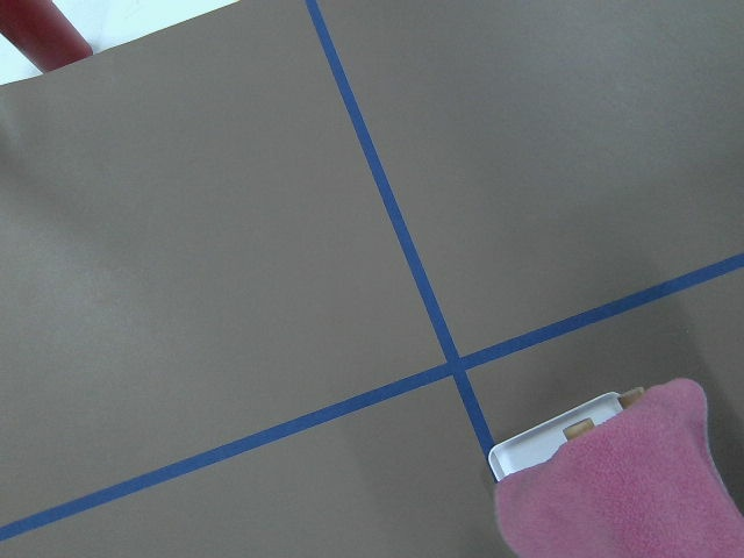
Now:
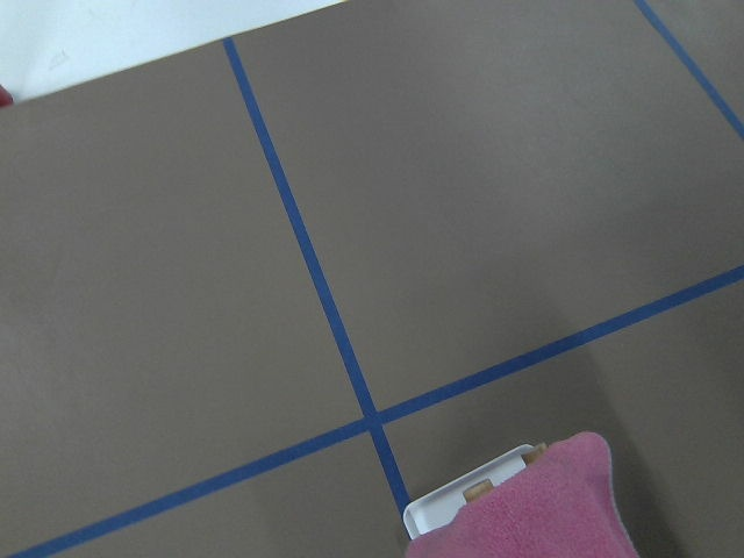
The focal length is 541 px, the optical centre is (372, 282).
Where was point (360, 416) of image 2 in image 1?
[444, 361]
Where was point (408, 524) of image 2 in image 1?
[493, 466]
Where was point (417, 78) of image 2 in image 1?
[499, 17]
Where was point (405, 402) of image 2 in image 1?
[488, 349]
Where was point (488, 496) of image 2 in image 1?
[592, 434]
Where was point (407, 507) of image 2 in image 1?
[492, 449]
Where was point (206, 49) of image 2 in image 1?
out of view
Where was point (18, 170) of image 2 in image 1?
[106, 122]
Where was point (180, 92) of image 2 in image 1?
[257, 39]
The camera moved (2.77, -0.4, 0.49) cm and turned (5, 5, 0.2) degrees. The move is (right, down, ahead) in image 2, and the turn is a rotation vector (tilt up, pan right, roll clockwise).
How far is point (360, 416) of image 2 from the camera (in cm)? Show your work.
In image 1: (444, 361)
Lens distortion: small
With the camera's turn undone = (444, 361) rotated by (-5, -5, -0.2) degrees = (398, 409)
Parallax in x = 398 - 360 = 38 px
Pixels from centre = 398 - 372 = 26 px
Depth = (focal length * move right - pixels from centre * move ahead) / parallax = (541 * 2.77 - 26 * 0.49) / 38 = (1498.57 - 12.74) / 38 = 1485.83 / 38 = 39.1 cm
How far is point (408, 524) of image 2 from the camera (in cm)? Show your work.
In image 1: (493, 466)
Lens distortion: small
With the camera's turn undone = (493, 466) rotated by (-5, -5, -0.2) degrees = (448, 517)
Parallax in x = 448 - 408 = 40 px
Pixels from centre = 448 - 372 = 76 px
Depth = (focal length * move right - pixels from centre * move ahead) / parallax = (541 * 2.77 - 76 * 0.49) / 40 = (1498.57 - 37.24) / 40 = 1461.33 / 40 = 36.5 cm
